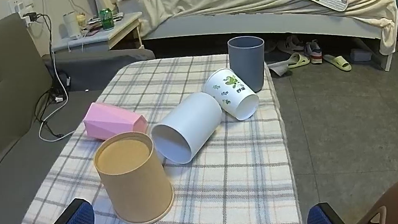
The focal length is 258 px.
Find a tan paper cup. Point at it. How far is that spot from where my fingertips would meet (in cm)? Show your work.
Where the fingertips would meet: at (204, 198), depth ≈ 12.9 cm
Tan paper cup: at (136, 182), depth ≈ 26.6 cm
Ahead = object depth - fingertip depth = 26.6 - 12.9 = 13.7 cm
Right of the fingertips ≈ -7.2 cm
Down from the fingertips ≈ 2.2 cm
Total distance = √(ahead² + right² + down²) = √(13.7² + (-7.2)² + 2.2²) = 15.6 cm
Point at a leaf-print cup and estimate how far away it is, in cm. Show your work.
Position in the image: (233, 94)
Edge pixels: (211, 74), (252, 114)
Size in the image = √((252 - 211)² + (114 - 74)²) = 57 px
Physical size ≈ 10.2 cm
Distance = focal length × physical size / size in the image = 258 × 10.2 / 57 = 46.2 cm
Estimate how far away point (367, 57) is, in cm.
165.5
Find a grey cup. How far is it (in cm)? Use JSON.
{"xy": [247, 61], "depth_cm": 46.4}
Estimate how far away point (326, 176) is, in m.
0.938
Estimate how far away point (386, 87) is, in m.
1.378
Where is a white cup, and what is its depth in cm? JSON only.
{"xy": [188, 125], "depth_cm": 35.1}
